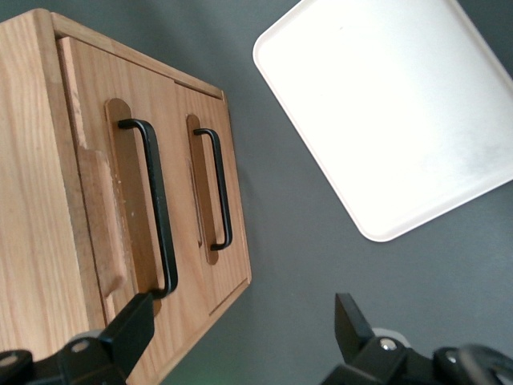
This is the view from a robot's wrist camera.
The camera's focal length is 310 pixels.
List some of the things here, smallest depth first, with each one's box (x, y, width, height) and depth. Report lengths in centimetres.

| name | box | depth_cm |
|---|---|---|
| wooden cabinet | [0, 10, 251, 374] | 23.6 |
| white plastic tray | [253, 0, 260, 241] | 44.9 |

